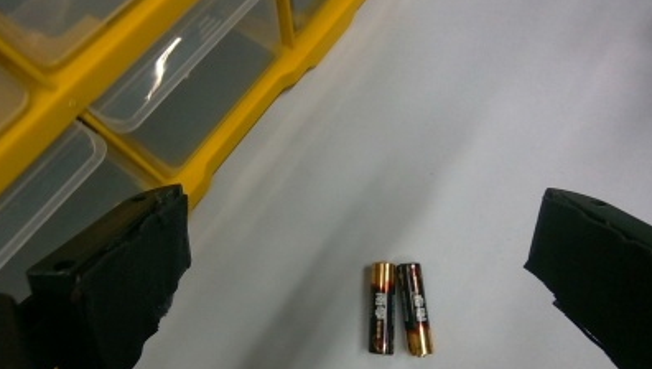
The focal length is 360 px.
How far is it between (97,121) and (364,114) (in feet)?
0.542

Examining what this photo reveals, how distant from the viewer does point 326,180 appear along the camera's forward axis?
0.236 meters

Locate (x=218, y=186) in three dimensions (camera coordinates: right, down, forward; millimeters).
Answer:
(-71, 2, 235)

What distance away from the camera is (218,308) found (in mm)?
209

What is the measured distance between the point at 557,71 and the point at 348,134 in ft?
0.538

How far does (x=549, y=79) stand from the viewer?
261mm

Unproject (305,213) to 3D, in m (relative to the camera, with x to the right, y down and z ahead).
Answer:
(-0.013, 0.018, 0.228)

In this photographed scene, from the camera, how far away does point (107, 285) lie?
0.197 feet

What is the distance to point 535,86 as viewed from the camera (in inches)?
10.20

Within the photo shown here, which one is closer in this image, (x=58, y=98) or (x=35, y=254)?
(x=58, y=98)

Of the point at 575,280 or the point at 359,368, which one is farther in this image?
the point at 359,368

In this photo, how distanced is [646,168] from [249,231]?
0.867ft

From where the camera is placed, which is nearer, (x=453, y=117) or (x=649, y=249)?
(x=649, y=249)

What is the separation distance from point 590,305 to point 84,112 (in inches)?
6.47

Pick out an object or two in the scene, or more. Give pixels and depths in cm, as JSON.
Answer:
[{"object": "batteries", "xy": [415, 308], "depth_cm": 19.4}]

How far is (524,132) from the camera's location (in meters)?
0.246

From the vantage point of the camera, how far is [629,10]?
0.924 ft

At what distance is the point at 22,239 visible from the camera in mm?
129
